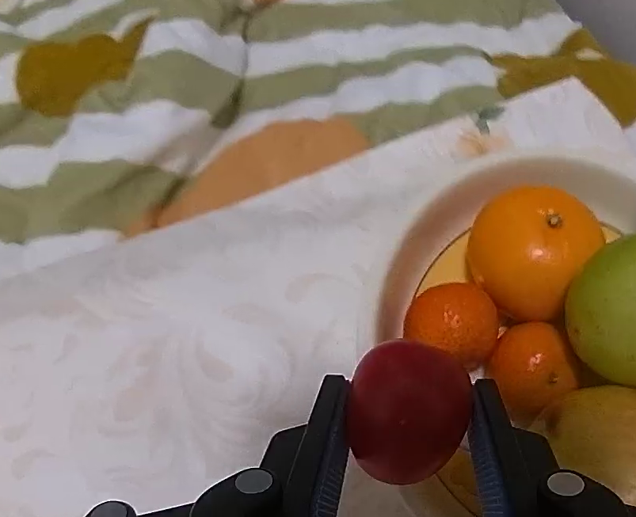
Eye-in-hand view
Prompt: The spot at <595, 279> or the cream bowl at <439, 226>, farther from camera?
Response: The cream bowl at <439, 226>.

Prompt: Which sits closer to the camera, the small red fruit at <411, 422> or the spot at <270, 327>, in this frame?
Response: The small red fruit at <411, 422>.

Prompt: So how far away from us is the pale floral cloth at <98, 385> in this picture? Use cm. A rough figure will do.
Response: 19 cm.

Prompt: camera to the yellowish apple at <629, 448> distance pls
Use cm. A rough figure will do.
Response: 11 cm.

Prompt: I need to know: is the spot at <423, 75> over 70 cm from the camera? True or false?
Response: False.

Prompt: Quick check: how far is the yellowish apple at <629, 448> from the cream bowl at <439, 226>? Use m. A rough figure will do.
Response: 0.12 m.

